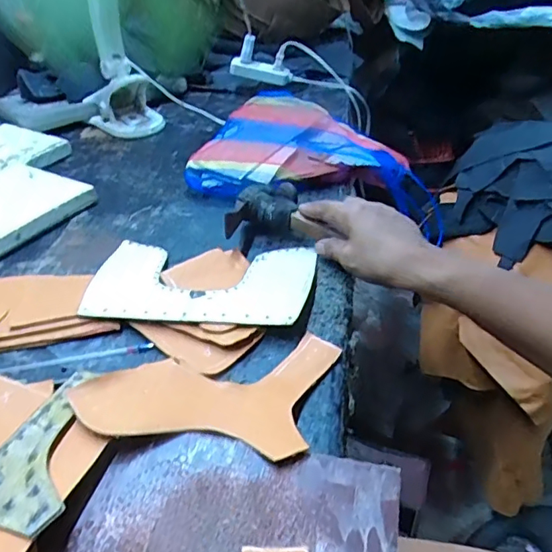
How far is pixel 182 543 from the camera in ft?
0.920

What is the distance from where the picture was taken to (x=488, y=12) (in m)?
1.175

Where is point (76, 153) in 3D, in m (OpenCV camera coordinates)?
(-0.280, -0.172, 0.738)

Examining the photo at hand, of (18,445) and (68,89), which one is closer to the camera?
(18,445)

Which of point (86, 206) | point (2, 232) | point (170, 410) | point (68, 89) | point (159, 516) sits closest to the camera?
point (159, 516)

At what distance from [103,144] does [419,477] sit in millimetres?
748

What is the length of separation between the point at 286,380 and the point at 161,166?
422 mm

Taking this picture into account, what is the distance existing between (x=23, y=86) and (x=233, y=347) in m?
0.672

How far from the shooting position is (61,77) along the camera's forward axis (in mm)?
950

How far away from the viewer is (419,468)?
0.922 meters

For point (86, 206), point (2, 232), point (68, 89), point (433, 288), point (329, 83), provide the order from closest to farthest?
point (433, 288)
point (2, 232)
point (86, 206)
point (329, 83)
point (68, 89)

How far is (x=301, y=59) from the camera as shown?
0.941 meters

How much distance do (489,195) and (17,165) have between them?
731mm

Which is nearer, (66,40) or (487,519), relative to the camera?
(66,40)

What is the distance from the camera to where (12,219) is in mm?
562

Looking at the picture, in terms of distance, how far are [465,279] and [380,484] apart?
173mm

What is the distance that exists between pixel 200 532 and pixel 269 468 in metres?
0.052

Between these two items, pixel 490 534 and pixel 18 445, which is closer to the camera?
pixel 18 445

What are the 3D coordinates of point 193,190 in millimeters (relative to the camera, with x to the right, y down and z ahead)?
(-98, -101, 623)

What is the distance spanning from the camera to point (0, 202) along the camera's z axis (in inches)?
23.19

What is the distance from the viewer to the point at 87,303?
1.489ft

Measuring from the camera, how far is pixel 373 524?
0.283 metres

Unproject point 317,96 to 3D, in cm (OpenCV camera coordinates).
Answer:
(6.8, -29.6, 86.7)
